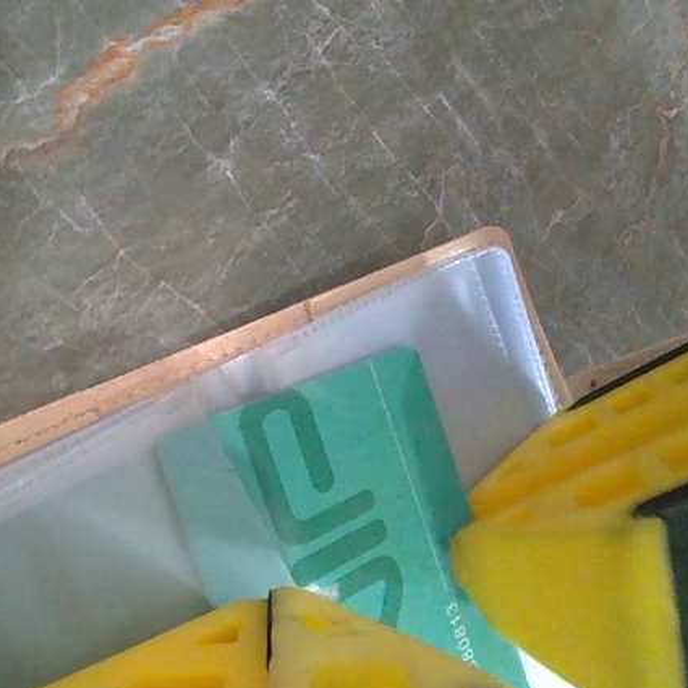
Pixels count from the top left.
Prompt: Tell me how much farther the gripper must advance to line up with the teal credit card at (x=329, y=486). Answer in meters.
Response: 0.021 meters

